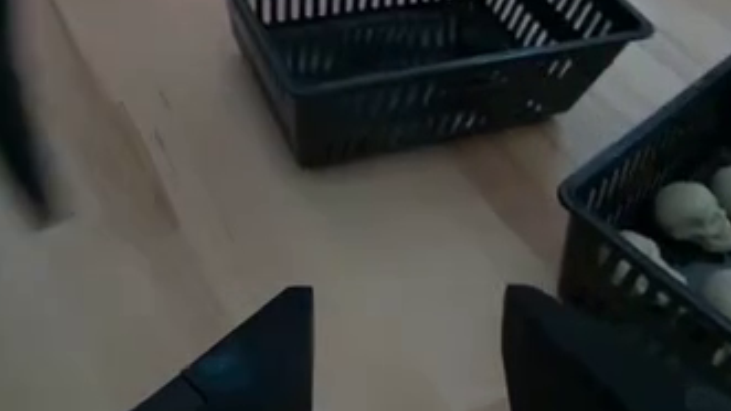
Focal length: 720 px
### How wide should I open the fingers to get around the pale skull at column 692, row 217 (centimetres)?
2.0 cm

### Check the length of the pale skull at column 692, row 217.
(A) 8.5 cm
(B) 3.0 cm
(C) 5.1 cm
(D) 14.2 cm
(B) 3.0 cm

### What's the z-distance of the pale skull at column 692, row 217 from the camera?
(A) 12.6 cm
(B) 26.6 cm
(B) 26.6 cm

